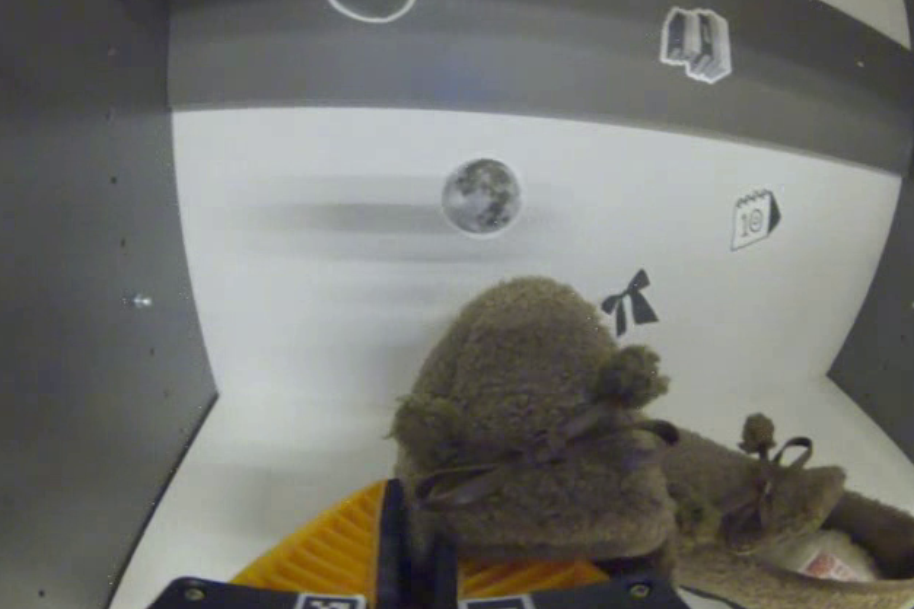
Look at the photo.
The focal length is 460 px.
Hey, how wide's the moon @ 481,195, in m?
Around 0.041 meters, I'd say.
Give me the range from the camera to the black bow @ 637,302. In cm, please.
Its depth is about 25.2 centimeters.
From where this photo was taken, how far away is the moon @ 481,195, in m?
Somewhere near 0.229 meters.
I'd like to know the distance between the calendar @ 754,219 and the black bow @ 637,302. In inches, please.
That's roughly 3.8 inches.
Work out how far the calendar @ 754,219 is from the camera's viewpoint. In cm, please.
Approximately 22.6 centimeters.
